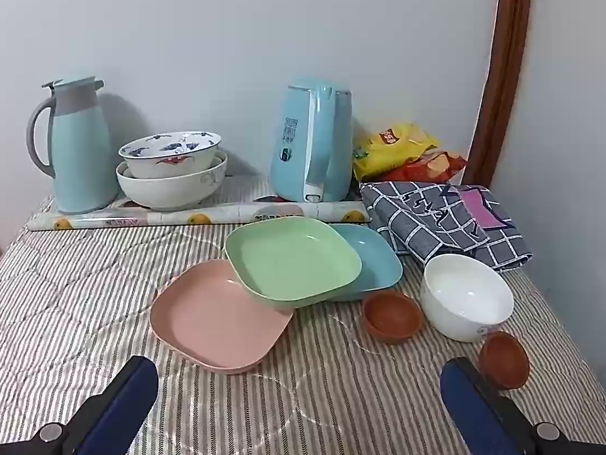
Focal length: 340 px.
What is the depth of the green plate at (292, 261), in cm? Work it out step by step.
True size ≈ 13.9 cm
Edges: (236, 274), (351, 247)
Apparent size = √((351 - 236)² + (274 - 247)²) = 118 px
Distance = focal length · true size / apparent size = 340 · 13.9 / 118 = 40.1 cm
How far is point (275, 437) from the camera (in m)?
0.272
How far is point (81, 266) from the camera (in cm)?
41.7
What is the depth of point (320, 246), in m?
0.425
